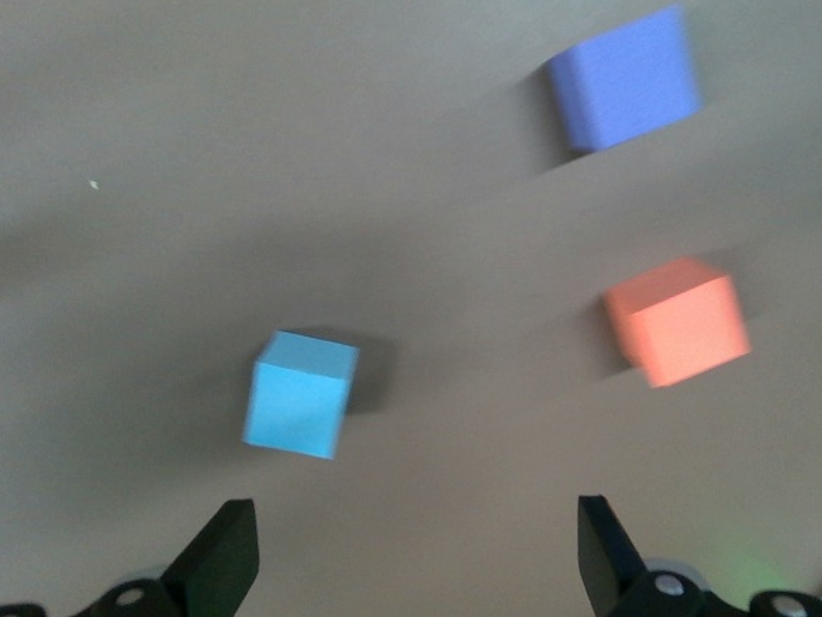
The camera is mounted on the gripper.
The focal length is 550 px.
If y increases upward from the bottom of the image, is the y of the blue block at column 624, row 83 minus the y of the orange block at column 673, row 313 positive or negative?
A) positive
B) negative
A) positive
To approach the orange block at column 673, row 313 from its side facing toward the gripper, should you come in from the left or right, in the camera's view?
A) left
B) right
A) left
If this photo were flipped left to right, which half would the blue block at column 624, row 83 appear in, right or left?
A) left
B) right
A) left
